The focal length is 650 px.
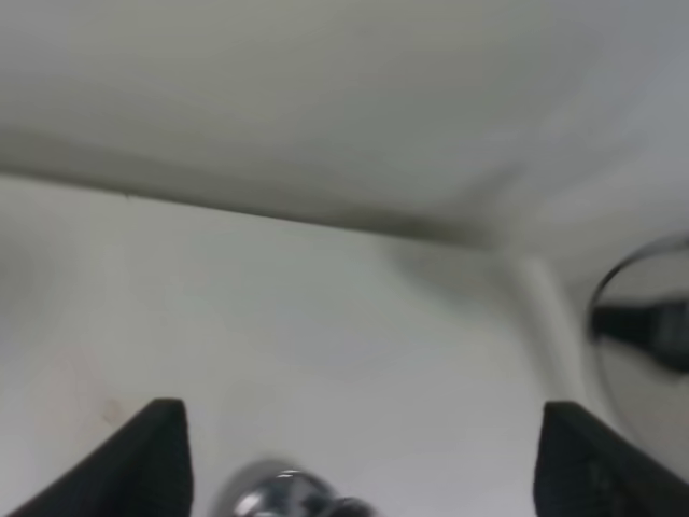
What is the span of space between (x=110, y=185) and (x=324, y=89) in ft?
0.475

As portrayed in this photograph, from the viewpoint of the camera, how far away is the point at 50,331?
26.7 centimetres

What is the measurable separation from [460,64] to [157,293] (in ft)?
0.755

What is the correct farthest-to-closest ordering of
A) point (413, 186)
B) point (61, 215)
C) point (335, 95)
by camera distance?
1. point (413, 186)
2. point (335, 95)
3. point (61, 215)

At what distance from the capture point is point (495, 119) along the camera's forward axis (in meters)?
0.483

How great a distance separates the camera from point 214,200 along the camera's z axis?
0.466 metres

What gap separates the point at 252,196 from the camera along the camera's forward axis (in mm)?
481

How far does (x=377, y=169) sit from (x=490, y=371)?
0.226m

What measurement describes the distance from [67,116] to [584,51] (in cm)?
31.7

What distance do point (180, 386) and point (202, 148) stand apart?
0.161m

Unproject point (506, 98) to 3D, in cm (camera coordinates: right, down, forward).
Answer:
(11.3, -11.0, 45.9)

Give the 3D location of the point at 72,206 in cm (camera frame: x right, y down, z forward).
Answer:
(-12.5, -2.3, 30.4)

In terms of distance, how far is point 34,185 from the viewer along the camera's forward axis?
0.968ft

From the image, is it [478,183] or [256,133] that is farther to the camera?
[478,183]

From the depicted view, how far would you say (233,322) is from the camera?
35.5 centimetres

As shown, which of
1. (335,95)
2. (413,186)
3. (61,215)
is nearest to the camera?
(61,215)

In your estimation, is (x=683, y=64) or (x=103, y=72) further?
(x=683, y=64)

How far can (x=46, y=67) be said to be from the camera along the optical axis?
305 millimetres

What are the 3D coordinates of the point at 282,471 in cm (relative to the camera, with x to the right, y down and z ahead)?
(-3.1, 11.0, 33.9)

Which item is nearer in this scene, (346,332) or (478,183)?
(346,332)

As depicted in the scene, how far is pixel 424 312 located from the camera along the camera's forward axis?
0.537 m

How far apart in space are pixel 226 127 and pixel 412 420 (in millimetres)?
236

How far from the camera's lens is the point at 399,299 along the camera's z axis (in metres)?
0.511
